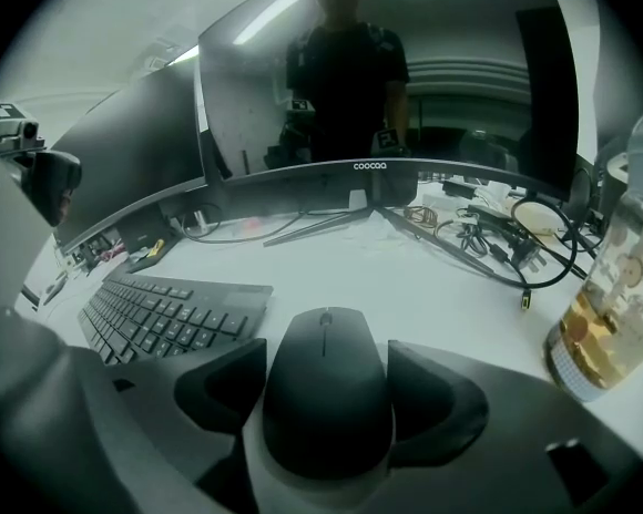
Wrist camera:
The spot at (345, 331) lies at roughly eleven centimetres from the camera.
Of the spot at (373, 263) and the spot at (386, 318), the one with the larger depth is the spot at (373, 263).
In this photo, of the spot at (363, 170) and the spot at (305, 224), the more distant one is the spot at (305, 224).
